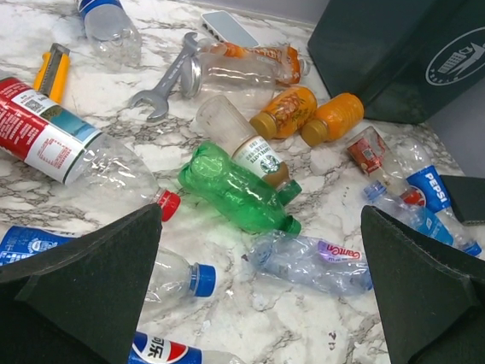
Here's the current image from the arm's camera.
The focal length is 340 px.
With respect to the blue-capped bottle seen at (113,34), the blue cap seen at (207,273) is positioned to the right in the frame.
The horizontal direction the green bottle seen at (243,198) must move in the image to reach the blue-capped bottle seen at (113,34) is left.
